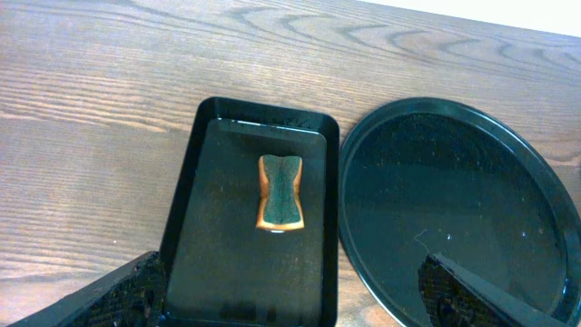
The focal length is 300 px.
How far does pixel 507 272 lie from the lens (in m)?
0.379

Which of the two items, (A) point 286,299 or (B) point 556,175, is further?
(B) point 556,175

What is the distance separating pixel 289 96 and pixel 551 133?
1.513 feet

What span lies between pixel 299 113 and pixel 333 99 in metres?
0.090

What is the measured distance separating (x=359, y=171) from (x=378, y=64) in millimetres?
214

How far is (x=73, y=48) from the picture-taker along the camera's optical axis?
431 millimetres

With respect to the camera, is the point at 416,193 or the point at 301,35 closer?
the point at 416,193

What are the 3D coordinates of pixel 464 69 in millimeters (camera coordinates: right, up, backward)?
(318, 175, -542)

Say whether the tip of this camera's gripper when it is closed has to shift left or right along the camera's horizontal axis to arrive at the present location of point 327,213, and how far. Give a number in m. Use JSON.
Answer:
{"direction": "right", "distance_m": 0.044}

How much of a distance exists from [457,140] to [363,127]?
0.522ft

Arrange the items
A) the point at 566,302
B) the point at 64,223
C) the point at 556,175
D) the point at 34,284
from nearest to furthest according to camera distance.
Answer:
1. the point at 34,284
2. the point at 64,223
3. the point at 566,302
4. the point at 556,175

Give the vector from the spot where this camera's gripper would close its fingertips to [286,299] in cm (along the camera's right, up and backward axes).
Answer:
(-0.6, -11.8, -23.4)

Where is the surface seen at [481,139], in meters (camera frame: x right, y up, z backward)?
(0.303, 0.040, -0.470)

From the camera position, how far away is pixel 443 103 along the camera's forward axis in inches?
18.58

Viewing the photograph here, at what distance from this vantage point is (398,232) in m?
0.383

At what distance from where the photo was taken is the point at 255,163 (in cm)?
39.5

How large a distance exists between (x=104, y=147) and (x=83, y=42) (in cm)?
19.0

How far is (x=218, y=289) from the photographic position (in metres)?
0.323

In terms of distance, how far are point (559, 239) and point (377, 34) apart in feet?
1.413

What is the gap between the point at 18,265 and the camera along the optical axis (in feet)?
0.998

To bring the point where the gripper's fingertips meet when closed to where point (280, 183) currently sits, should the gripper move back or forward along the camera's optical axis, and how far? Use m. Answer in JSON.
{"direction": "forward", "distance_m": 0.262}

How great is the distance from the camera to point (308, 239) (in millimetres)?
362

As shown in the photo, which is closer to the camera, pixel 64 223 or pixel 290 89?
pixel 64 223

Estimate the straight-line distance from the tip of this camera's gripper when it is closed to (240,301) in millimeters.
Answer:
260

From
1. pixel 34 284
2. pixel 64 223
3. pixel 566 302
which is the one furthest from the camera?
pixel 566 302

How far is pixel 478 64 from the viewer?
0.555m

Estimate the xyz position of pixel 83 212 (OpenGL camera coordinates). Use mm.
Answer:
(-241, -55, -337)
